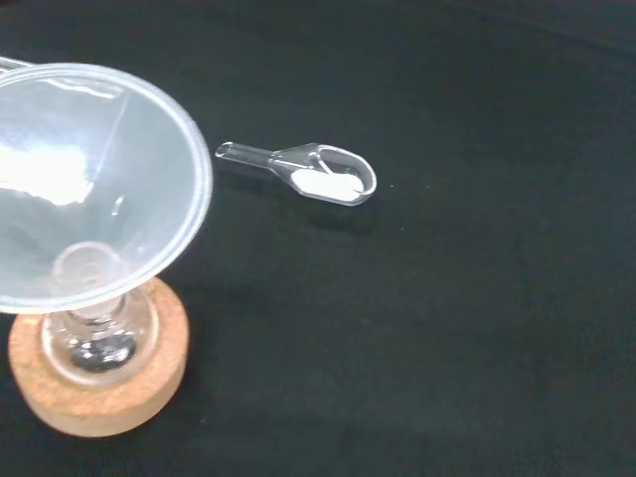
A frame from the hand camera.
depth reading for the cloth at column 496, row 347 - 37.0cm.
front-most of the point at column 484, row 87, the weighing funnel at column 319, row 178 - The weighing funnel at column 319, row 178.
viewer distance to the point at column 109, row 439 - 29.4cm.
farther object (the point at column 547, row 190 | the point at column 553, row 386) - The point at column 547, row 190.
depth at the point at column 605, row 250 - 44.1cm.
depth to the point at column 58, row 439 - 28.9cm.
